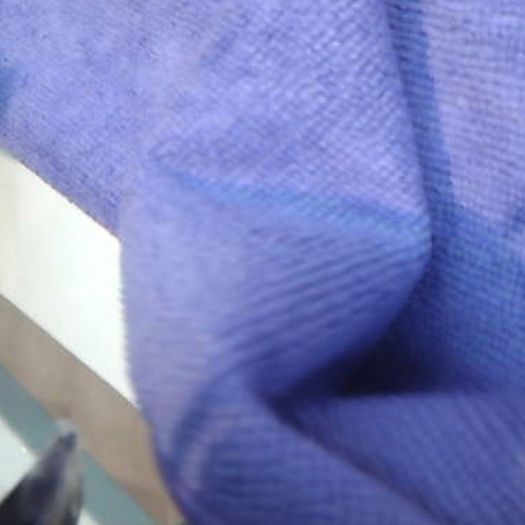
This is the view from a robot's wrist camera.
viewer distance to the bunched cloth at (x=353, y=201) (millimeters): 117
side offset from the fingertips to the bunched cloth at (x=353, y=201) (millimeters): right by 27
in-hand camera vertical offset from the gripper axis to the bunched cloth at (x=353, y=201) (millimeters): up by 18
